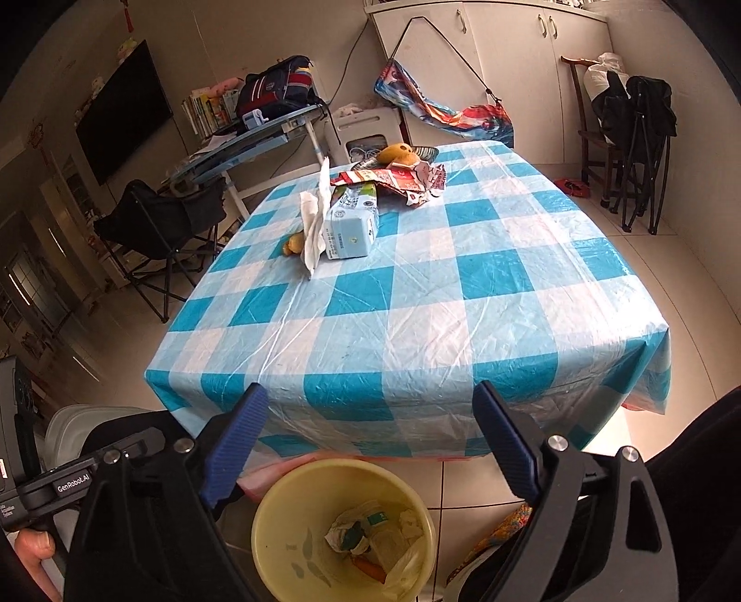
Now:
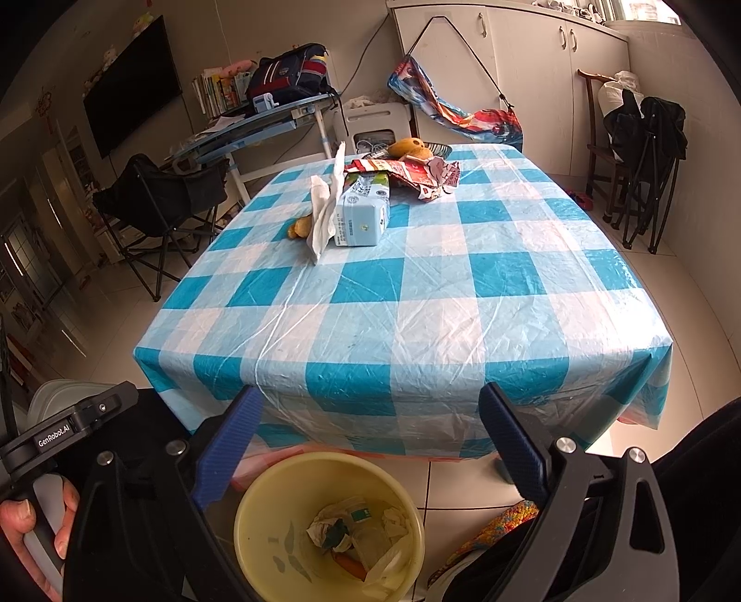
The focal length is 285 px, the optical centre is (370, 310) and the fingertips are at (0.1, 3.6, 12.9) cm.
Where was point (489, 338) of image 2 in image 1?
[476, 340]
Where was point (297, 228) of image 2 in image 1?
[291, 245]
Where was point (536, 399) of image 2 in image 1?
[530, 396]
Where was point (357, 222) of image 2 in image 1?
[346, 235]
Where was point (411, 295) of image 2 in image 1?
[401, 303]
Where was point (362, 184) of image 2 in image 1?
[350, 196]
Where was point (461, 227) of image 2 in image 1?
[449, 230]
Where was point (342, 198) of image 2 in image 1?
[329, 213]
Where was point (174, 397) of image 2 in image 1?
[186, 415]
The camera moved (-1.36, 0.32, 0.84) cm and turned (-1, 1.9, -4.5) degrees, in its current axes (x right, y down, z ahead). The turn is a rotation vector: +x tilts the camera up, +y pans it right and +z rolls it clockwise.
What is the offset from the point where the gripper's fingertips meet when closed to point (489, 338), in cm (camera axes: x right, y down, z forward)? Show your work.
Match in image 1: (476, 340)
Lens distortion: too large to triangulate
Estimated depth ≈ 16.4 cm
Right of the camera ≈ 7.3 cm
Down from the camera ≈ 1.7 cm
Offset = (right, down, depth) - fingertips = (7.3, 1.7, 16.4) - (0.1, 3.6, 12.9) = (7.2, -1.9, 3.5) cm
Between the fingers? no
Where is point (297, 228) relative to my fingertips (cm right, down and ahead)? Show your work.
Match in image 1: (291, 245)
Lens distortion: small
Corrected for the turn = (291, 245) rotated by (1, -1.9, 4.5) degrees = (286, 233)
Disparity in x = 286 - 297 = -11 px
Pixels from centre = 286 - 370 = -84 px
Depth = (focal length * move right - pixels from centre * move ahead) / disparity = (285 * (-1.36) - (-84) * 0.84) / (-11) = (-387.6 - (-70.56)) / (-11) = -317.04 / (-11) = 28.8 cm
Right of the camera ≈ -7.8 cm
Down from the camera ≈ -8.7 cm
Offset = (right, down, depth) - fingertips = (-7.8, -8.7, 28.8) - (0.1, 3.6, 12.9) = (-7.9, -12.3, 15.9) cm
Between the fingers? no
